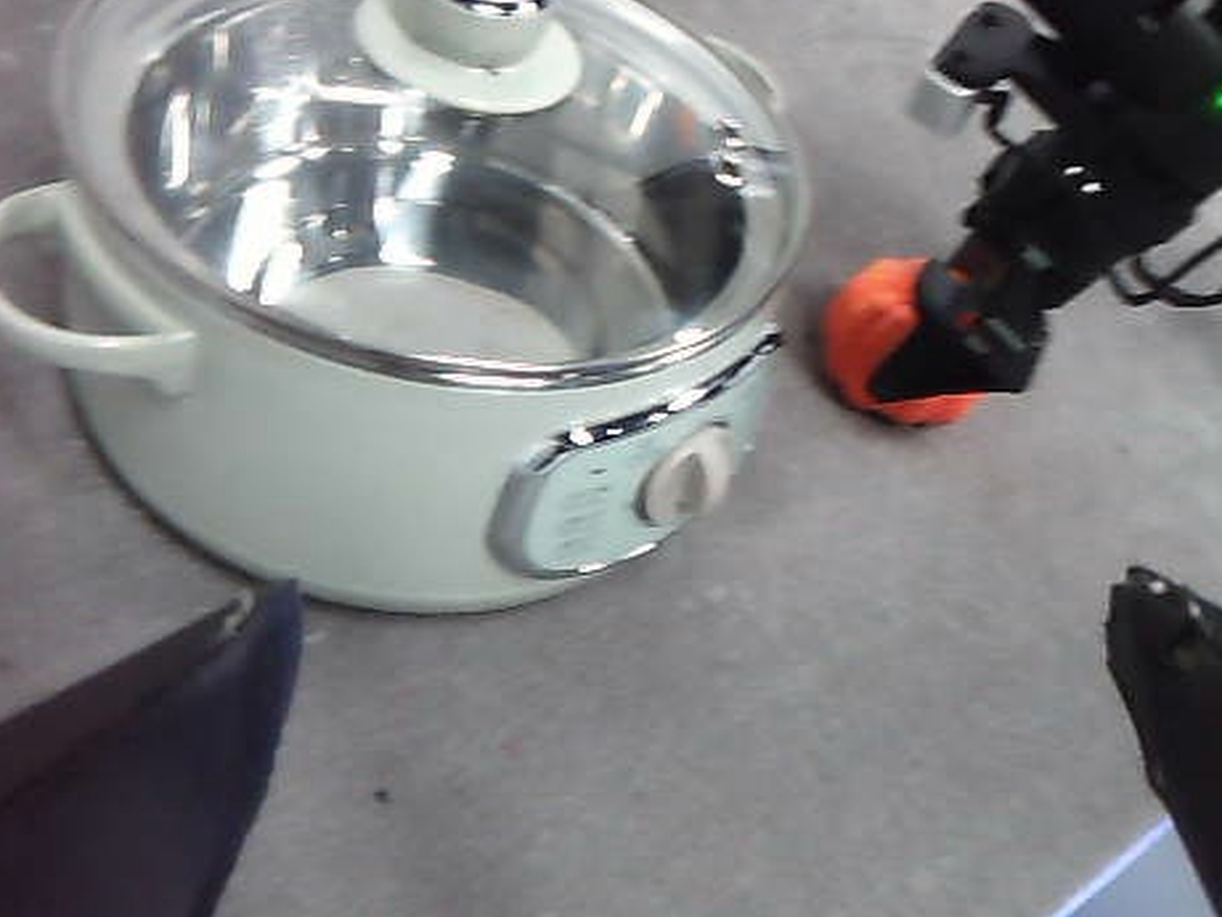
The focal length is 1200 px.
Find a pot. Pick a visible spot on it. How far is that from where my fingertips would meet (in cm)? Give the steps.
Where the fingertips would meet: at (710, 613), depth ≈ 13.3 cm
Pot: at (324, 478), depth ≈ 36.1 cm
Ahead = object depth − fingertip depth = 36.1 − 13.3 = 22.8 cm
Right of the fingertips ≈ -11.6 cm
Down from the fingertips ≈ 0.6 cm
Distance = √(ahead² + right² + down²) = √(22.8² + (-11.6)² + 0.6²) = 25.6 cm
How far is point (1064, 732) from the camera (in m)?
0.477
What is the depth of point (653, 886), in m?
0.393
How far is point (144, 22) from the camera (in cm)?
40.6
